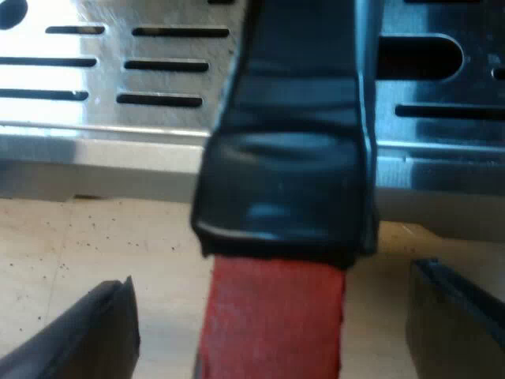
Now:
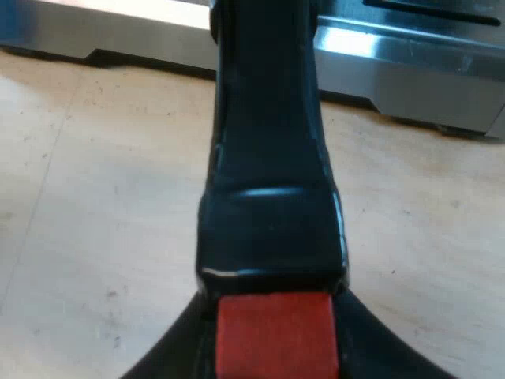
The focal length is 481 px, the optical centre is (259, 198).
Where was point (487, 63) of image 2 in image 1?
out of view
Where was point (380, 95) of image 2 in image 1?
[432, 221]
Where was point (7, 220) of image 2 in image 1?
out of view
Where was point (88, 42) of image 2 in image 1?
[66, 187]
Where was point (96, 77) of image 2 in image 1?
[88, 211]
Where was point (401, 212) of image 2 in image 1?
hidden
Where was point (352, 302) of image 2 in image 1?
on the gripper
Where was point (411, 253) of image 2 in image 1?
out of view
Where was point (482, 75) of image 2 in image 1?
out of view
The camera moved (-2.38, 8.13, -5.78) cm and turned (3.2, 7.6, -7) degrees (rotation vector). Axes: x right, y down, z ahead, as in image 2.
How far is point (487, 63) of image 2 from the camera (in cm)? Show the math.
Match in image 1: out of view, so can't triangulate
Depth by eye ≈ 23.3 cm
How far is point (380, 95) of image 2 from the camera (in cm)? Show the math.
Match in image 1: (432, 221)
Lens distortion: small
Corrected for the turn = (432, 221) rotated by (-3.2, -7.6, 7) degrees = (358, 263)
Shift in y = 263 − 95 = 168 px
Pixels from centre = 263 − 198 = 65 px
Depth = (focal length × move down − pixels from centre × move ahead) / shift = (481 × 8.13 − 65 × (-5.78)) / 168 = (3910.53 − (-375.7)) / 168 = 4286.23 / 168 = 25.5 cm
